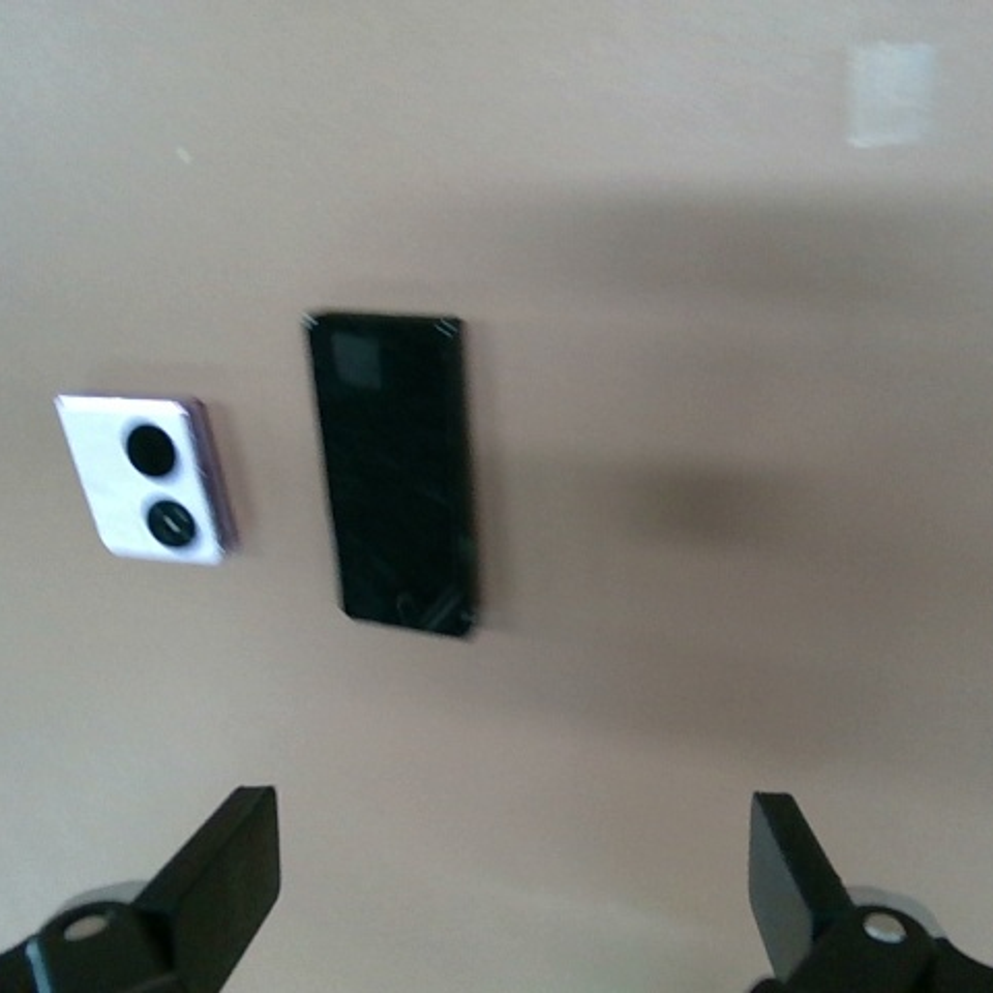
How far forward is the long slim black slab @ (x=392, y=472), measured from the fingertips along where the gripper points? That'd be 207 mm.
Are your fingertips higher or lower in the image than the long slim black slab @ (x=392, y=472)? The fingertips are lower in the image.
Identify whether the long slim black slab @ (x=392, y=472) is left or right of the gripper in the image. Looks like left.
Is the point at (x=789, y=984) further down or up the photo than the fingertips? In the photo, the point at (x=789, y=984) appears further down.
